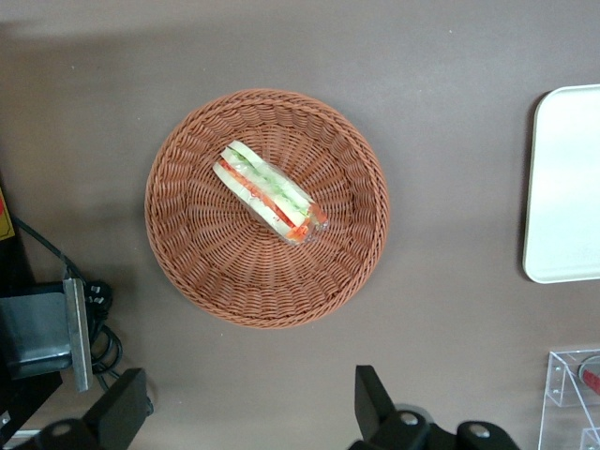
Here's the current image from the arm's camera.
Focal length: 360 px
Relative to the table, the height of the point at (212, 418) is 0.0 cm.
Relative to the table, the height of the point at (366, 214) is 3.8 cm.
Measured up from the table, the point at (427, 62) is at 0.0 cm.
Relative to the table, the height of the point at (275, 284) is 1.7 cm.
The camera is 48.3 cm above the table.
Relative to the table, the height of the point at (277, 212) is 10.6 cm.
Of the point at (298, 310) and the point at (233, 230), the point at (233, 230) is lower.
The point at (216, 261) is 1.8 cm above the table.
